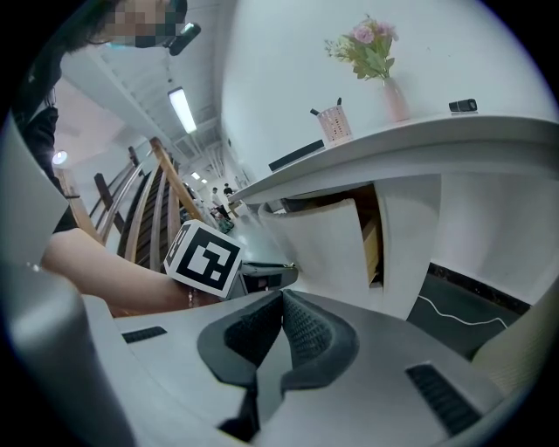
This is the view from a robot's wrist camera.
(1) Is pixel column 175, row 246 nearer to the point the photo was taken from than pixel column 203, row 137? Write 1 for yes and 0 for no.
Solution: 1
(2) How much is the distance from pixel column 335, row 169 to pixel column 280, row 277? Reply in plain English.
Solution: The distance is about 17.1 centimeters.
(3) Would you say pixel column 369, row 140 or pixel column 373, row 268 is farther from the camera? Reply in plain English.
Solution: Pixel column 373, row 268 is the more distant one.
